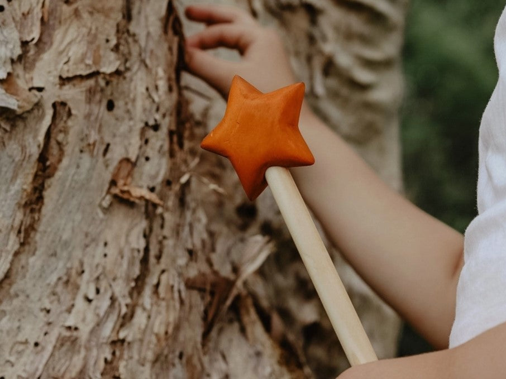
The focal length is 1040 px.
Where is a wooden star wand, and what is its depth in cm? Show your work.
Pixel: (263, 167)
Edges: (235, 75), (362, 361)
Span in pixels = √((362 - 235)² + (361 - 75)²) = 313 px
True span ≈ 18.8 cm
Depth = focal length · true span / span in pixels = 1040 · 18.8 / 313 = 62.5 cm
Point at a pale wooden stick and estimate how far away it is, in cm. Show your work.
Pixel: (319, 268)
Edges: (273, 167), (364, 363)
Span in pixels = √((364 - 273)² + (363 - 167)²) = 216 px
True span ≈ 12.5 cm
Depth = focal length · true span / span in pixels = 1040 · 12.5 / 216 = 60.2 cm
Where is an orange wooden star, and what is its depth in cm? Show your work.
Pixel: (260, 132)
Edges: (247, 195), (273, 91)
Span in pixels = √((273 - 247)² + (195 - 91)²) = 107 px
True span ≈ 6.4 cm
Depth = focal length · true span / span in pixels = 1040 · 6.4 / 107 = 62.2 cm
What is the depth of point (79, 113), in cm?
66.8
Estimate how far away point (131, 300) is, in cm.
66.4
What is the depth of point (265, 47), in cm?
76.9
